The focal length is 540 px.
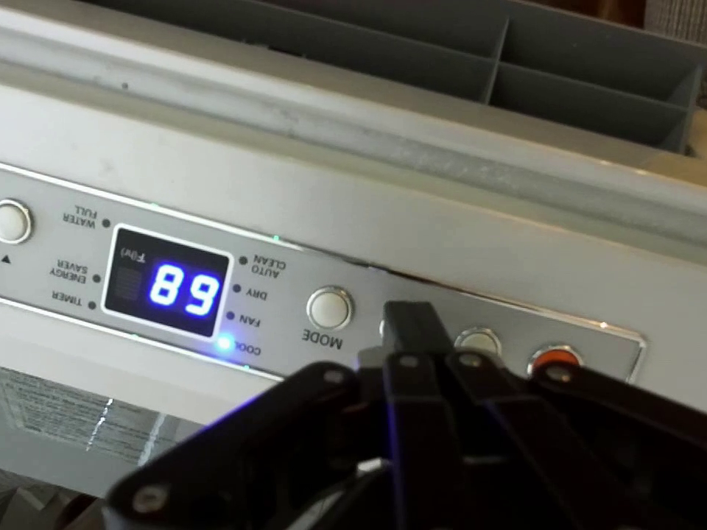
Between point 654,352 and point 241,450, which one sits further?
point 654,352

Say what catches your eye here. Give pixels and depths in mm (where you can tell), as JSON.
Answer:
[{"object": "MODE button", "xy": [328, 308], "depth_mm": 182}, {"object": "lit display", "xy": [169, 283], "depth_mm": 183}, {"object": "white button", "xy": [480, 340]}, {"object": "orange-red button", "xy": [554, 358]}]

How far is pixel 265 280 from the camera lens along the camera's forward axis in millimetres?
182

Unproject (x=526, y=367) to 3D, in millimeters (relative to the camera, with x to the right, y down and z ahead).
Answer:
(58, 35, 186)

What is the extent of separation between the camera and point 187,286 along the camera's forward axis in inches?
7.20

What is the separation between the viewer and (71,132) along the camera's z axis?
0.175 meters

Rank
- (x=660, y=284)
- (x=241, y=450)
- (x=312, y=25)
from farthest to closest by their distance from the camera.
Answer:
1. (x=312, y=25)
2. (x=660, y=284)
3. (x=241, y=450)

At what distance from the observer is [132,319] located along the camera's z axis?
186mm

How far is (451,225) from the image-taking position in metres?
0.178

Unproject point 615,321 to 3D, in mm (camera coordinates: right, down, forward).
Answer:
(85, 18, 183)

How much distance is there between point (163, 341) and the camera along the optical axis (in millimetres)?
187

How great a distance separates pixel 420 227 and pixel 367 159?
3.1 centimetres

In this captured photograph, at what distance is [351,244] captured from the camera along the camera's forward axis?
179mm

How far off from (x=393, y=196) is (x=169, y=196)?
0.075 metres

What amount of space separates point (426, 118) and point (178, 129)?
0.082 metres

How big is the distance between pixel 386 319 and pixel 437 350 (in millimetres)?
26

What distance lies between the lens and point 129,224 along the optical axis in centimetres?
17.9

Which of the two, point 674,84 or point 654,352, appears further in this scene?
point 674,84
